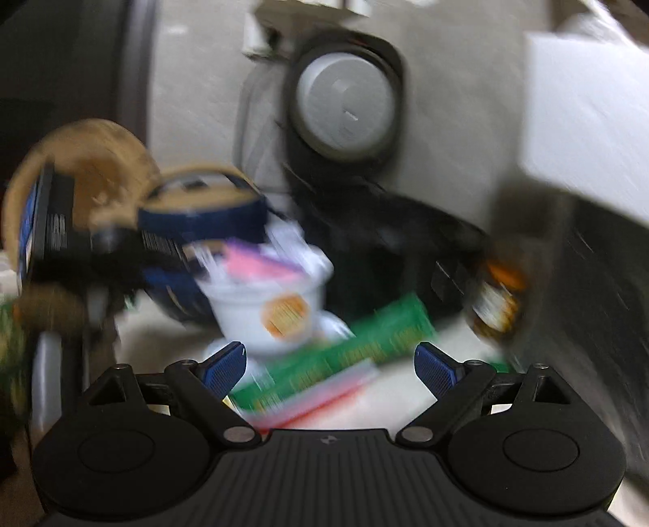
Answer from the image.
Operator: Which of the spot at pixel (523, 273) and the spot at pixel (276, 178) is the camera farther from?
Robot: the spot at pixel (276, 178)
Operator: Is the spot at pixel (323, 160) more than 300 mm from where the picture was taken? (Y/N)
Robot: Y
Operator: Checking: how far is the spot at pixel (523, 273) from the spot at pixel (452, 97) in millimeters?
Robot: 375 mm
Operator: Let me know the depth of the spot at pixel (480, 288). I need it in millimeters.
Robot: 409 mm
